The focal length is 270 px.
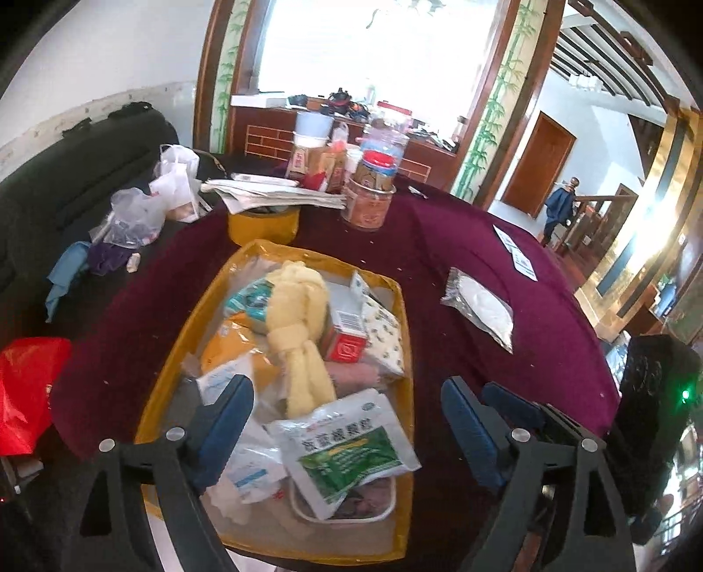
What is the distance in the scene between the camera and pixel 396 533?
0.132 meters

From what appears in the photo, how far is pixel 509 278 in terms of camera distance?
50.0cm

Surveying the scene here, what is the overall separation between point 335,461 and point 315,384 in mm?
52

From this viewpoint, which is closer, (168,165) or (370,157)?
(370,157)

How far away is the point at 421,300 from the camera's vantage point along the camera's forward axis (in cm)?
36.7

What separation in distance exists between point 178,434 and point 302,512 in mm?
105

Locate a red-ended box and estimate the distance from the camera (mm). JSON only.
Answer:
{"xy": [347, 339], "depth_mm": 191}

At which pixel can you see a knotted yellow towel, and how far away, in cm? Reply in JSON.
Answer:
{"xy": [299, 317], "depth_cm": 19.8}

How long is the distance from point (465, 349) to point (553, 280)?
50.0cm

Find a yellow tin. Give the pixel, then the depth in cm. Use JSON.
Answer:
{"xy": [264, 220], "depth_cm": 33.7}

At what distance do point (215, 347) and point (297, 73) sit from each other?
156.6 cm

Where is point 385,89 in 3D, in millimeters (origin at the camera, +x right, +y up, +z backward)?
(200, 1105, -1070)

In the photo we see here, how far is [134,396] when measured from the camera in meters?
0.174

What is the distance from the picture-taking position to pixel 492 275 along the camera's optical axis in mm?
485

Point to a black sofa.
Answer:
[66, 176]

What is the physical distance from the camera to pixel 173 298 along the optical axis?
26.2 cm

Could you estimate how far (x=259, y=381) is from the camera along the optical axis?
0.523 ft

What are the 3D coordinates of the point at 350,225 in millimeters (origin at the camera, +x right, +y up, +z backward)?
(7, 136, -460)

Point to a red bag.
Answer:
(27,387)

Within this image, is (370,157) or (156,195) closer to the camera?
(370,157)

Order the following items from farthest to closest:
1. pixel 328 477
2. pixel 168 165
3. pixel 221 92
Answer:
1. pixel 221 92
2. pixel 168 165
3. pixel 328 477

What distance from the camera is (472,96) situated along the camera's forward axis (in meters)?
0.998

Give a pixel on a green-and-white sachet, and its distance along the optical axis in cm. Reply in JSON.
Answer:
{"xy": [347, 445], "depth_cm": 14.9}
